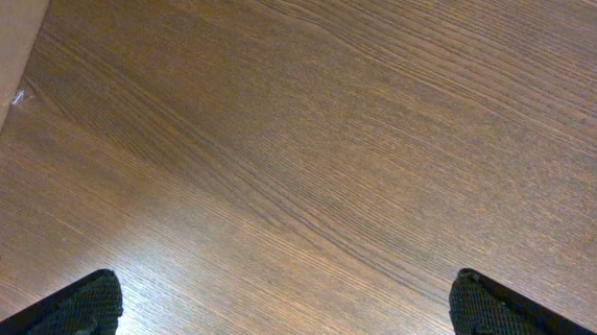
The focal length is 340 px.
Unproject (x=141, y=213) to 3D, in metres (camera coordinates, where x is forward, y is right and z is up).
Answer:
(0.329, -0.155, -0.045)

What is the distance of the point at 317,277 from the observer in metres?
0.308

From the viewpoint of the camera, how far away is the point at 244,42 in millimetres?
308

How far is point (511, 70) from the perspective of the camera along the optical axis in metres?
0.280

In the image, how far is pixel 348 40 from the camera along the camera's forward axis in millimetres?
296

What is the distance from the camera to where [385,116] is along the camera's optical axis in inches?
11.60

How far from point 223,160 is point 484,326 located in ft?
0.868

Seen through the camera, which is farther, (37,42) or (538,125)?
(37,42)

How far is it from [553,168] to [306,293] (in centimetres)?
23.3

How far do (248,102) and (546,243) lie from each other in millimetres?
279

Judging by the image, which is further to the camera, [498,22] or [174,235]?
[174,235]

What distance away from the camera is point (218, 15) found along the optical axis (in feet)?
1.018

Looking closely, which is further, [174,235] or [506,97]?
[174,235]

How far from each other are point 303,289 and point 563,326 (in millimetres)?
264

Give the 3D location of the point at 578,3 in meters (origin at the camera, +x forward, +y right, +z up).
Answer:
(0.271, 0.222, 0.130)

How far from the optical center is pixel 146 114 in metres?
0.324

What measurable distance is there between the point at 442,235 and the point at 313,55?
19.2cm

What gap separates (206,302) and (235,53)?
9.34 inches

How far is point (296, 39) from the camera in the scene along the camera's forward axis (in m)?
0.302

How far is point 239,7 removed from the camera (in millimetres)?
307

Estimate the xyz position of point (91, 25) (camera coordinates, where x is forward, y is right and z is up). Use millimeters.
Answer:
(328, -206, 141)
